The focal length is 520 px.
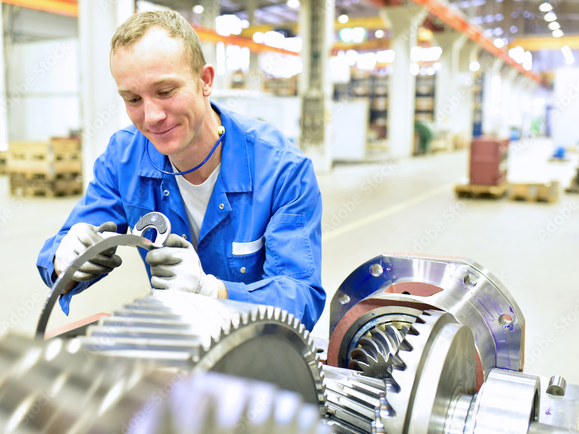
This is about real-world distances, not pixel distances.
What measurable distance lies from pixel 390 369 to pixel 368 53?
25979 mm

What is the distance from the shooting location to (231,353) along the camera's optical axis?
728 mm

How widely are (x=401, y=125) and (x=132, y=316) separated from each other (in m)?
13.6

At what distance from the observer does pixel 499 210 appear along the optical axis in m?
6.49

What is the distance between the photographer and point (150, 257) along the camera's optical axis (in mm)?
1145

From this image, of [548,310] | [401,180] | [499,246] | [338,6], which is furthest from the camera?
[338,6]

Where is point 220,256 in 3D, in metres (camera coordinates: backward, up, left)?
(-1.64, -0.13, 0.22)

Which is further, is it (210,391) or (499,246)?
(499,246)

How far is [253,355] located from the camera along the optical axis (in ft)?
2.53

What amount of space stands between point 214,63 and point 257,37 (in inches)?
151

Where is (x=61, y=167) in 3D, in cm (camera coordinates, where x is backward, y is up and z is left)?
(-711, 68, 314)

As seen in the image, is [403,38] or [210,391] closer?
[210,391]

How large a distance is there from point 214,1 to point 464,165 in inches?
343

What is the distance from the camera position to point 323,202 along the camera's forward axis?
680 centimetres

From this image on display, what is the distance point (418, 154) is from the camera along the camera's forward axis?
1495 centimetres

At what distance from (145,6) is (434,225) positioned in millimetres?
4101

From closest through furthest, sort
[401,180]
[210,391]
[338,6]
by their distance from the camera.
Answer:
[210,391]
[401,180]
[338,6]

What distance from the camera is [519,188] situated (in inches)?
280

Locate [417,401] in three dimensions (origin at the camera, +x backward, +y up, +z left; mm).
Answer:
(-835, -297, -206)

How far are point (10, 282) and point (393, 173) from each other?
7.98 m

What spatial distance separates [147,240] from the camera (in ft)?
3.44

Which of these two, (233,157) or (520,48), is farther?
(520,48)

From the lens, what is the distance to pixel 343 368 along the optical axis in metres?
1.18
